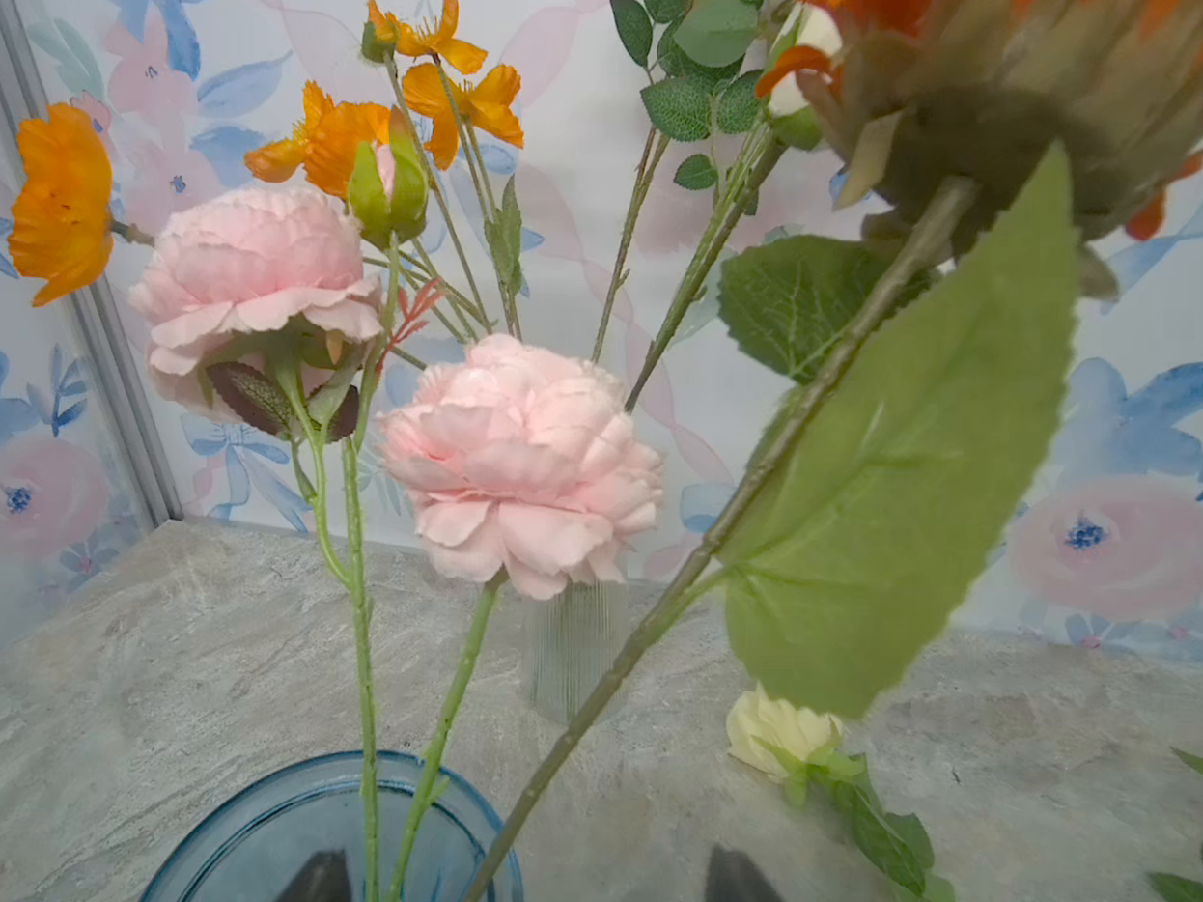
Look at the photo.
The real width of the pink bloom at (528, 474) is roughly 0.059 m.
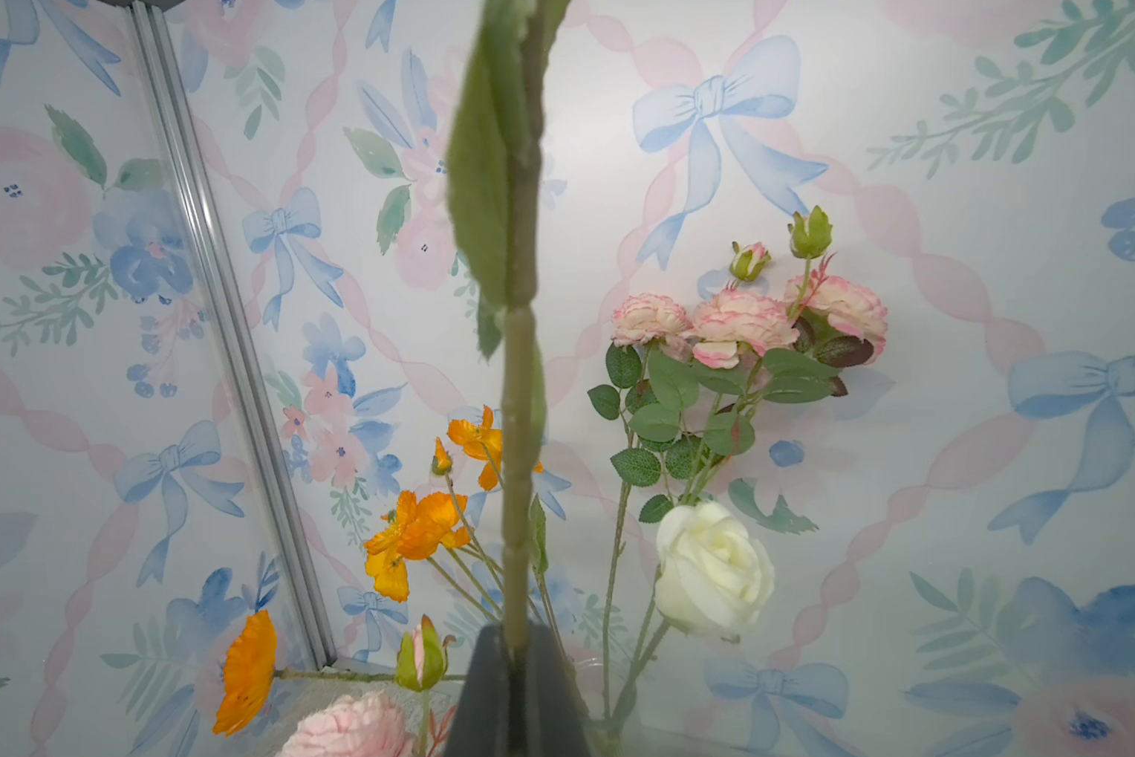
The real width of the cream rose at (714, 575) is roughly 0.050 m.
